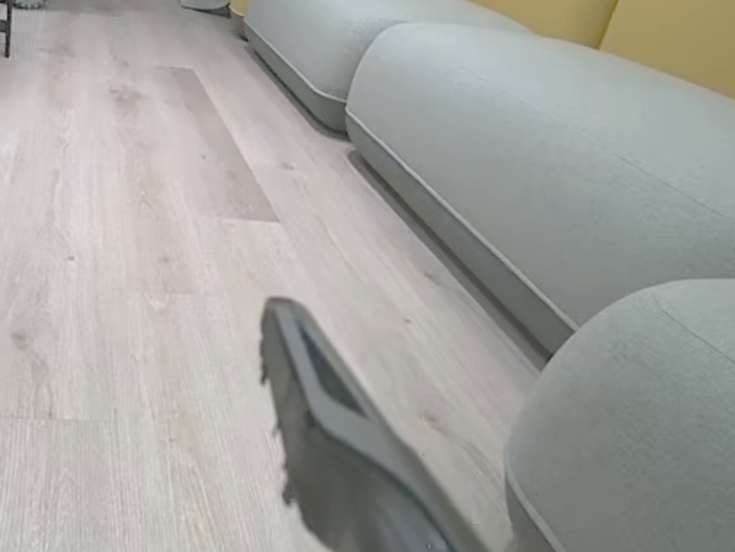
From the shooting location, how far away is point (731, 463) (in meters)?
0.575

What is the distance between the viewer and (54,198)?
4.129 ft

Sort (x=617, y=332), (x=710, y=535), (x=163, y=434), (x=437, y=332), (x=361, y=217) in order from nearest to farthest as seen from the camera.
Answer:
1. (x=710, y=535)
2. (x=617, y=332)
3. (x=163, y=434)
4. (x=437, y=332)
5. (x=361, y=217)

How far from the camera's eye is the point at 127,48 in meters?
2.399

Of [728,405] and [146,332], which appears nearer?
[728,405]

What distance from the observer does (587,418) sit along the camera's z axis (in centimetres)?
68.6

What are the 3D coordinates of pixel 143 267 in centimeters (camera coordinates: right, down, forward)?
(-36.1, -1.3, 113.2)

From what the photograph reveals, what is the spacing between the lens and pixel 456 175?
1.394 meters

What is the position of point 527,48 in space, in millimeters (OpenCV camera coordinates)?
(312, -463, 1571)

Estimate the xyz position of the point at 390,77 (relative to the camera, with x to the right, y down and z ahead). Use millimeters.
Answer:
(49, -440, 1638)

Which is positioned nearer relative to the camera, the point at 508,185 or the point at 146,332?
the point at 146,332

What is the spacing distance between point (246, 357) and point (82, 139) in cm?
85.9

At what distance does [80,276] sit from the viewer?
1.054 m

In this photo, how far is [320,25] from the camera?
2018 millimetres

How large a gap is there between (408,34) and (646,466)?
1.271 meters

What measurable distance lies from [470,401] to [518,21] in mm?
1510

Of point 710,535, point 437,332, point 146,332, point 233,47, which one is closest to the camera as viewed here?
point 710,535

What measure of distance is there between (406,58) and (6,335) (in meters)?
1.078

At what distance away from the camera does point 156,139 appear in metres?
1.672

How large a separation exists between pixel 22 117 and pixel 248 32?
140.0cm

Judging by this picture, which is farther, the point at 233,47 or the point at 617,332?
the point at 233,47

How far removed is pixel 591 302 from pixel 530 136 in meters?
0.310

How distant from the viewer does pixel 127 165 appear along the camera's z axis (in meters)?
1.484
